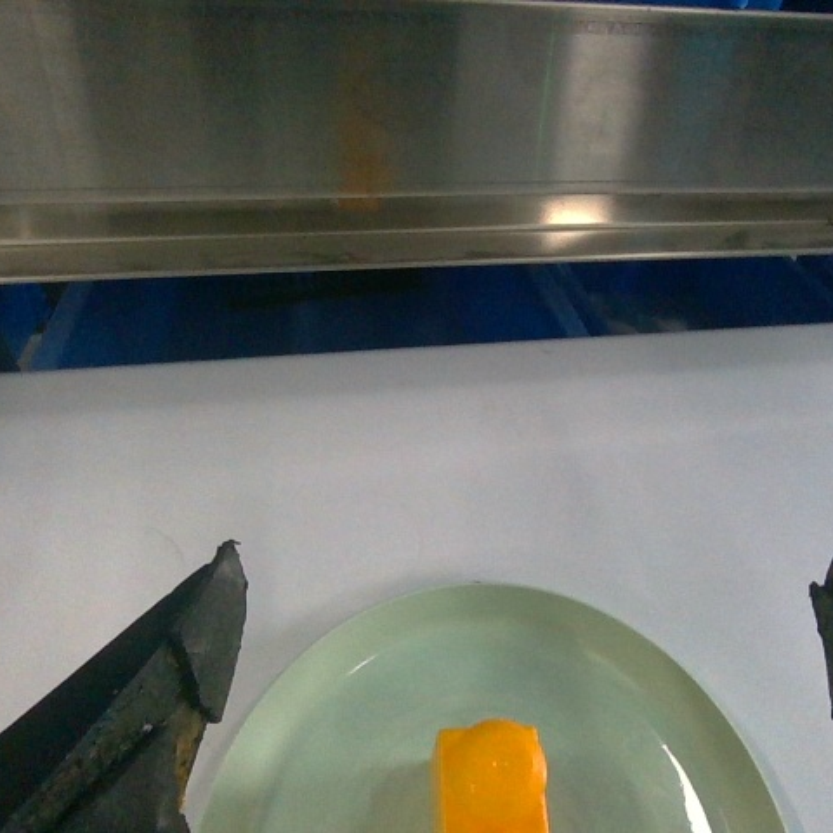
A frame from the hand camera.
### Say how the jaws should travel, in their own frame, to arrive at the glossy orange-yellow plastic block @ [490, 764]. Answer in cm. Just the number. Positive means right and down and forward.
[-0.1, 10.4, 4.2]

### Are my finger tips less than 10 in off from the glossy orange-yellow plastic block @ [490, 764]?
Yes.

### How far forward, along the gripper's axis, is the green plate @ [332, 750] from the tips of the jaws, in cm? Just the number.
7.3

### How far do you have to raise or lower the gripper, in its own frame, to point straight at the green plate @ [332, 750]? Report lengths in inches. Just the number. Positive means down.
5.6

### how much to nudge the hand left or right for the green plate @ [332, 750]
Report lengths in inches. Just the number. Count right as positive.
-2.0

